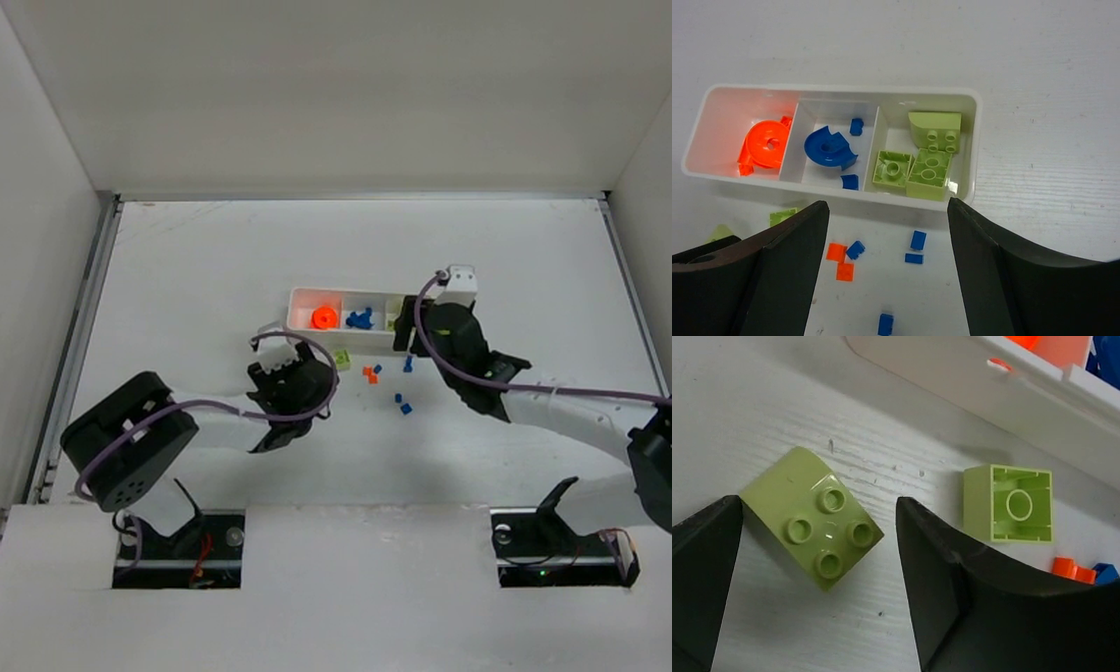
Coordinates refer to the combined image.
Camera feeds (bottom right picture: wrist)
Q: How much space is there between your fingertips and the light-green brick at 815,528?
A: 0.5 inches.
